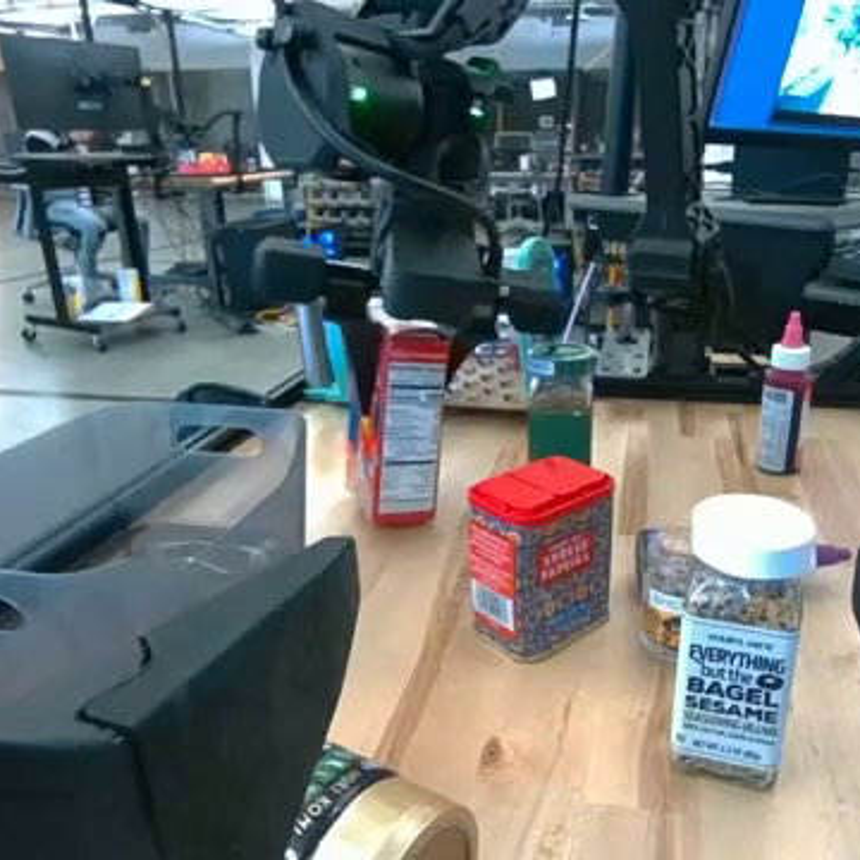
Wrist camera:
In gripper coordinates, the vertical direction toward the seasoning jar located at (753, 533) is down.
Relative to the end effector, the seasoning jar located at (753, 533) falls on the right.
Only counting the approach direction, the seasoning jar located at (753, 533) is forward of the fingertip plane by 17.2 centimeters.
